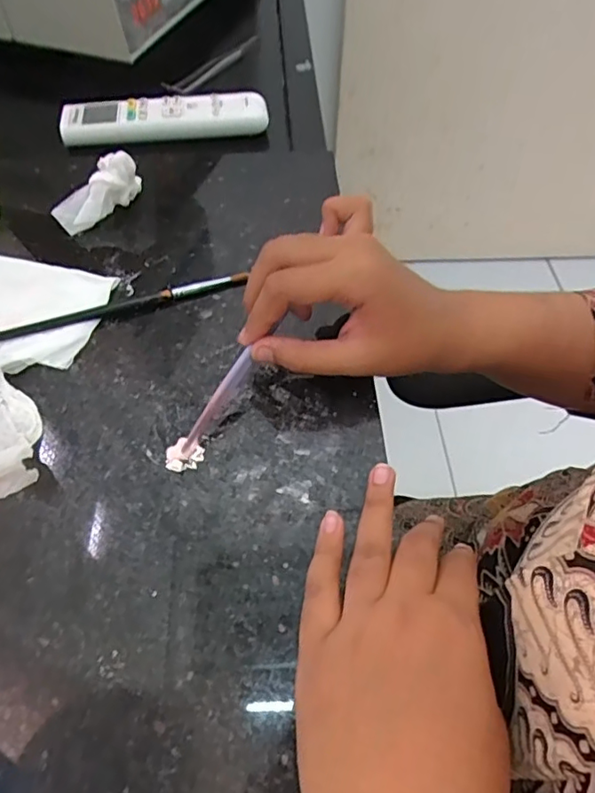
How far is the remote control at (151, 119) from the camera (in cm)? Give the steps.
Edge pixels: (59, 126), (268, 112)
True size across the view ≈ 18.7 cm
Size in pixels = sqrt((268 - 59)^2 + (126 - 112)^2) = 209 px
Focal length ≈ 560 px
Distance from the camera = focal length * true size / size in pixels = 560 * 18.7 / 209 = 50.1 cm
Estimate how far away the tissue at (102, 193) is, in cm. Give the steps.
Edge pixels: (134, 160), (67, 233)
True size across the view ≈ 7.0 cm
Size in pixels = sqrt((134 - 67)^2 + (233 - 160)^2) = 99 px
Distance from the camera = focal length * true size / size in pixels = 560 * 7.0 / 99 = 39.6 cm
